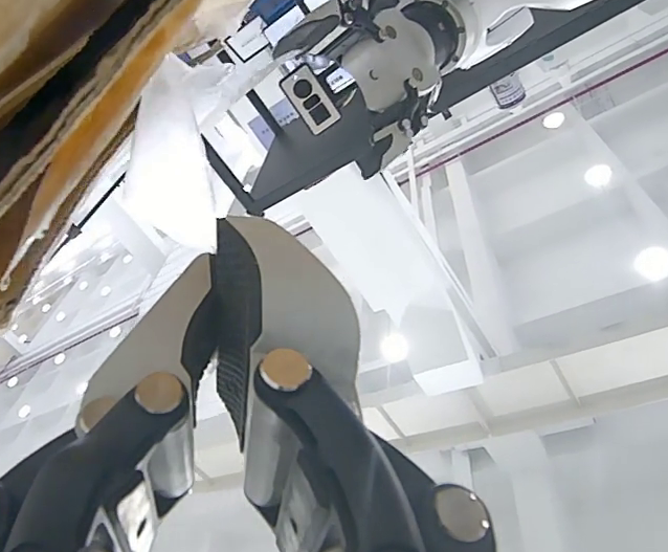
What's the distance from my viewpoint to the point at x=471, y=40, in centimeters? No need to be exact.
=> 45 centimeters
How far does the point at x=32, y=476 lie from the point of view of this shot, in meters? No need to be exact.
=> 0.07 meters
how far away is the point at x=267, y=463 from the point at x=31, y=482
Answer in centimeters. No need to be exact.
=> 4 centimeters
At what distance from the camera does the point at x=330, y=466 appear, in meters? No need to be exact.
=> 0.07 meters
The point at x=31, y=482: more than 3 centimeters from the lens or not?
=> yes
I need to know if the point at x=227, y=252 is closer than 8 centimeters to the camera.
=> no
